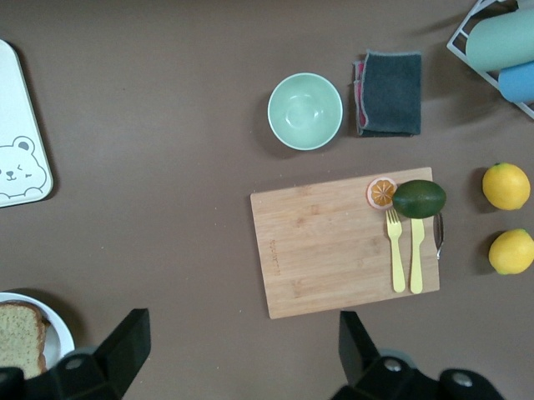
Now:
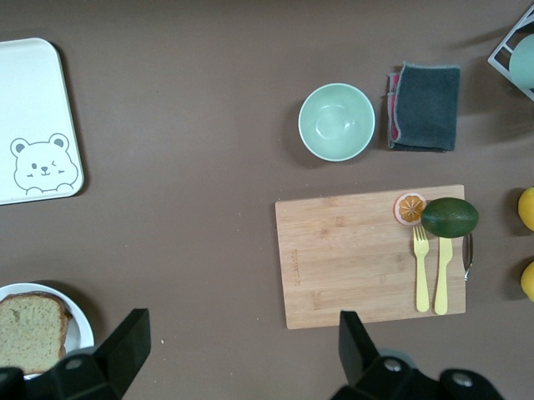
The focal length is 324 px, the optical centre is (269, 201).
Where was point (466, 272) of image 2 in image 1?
[438, 250]
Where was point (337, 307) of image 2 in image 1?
[317, 293]
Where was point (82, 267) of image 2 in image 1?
[57, 273]
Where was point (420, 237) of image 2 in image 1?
[392, 220]
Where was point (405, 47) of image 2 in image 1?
[368, 36]
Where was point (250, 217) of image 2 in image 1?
[226, 210]
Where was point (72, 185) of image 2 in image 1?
[41, 189]
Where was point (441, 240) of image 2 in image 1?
[413, 221]
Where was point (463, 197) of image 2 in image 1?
[431, 178]
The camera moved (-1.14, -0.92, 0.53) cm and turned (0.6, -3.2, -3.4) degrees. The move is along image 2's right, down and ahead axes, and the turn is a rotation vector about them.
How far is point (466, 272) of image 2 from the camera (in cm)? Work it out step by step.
In image 1: (438, 250)
Lens distortion: small
Corrected for the turn = (438, 250) rotated by (-0.6, 3.2, 3.4) degrees = (459, 266)
Parallax in x = 459 - 466 = -7 px, too small to triangulate
Estimated depth ≈ 57.9 cm
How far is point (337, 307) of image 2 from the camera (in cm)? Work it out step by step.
In image 1: (317, 293)
Lens distortion: small
Corrected for the turn = (317, 293) rotated by (-0.6, 3.2, 3.4) degrees = (330, 301)
Parallax in x = 330 - 337 = -7 px, too small to triangulate
Estimated depth ≈ 58.5 cm
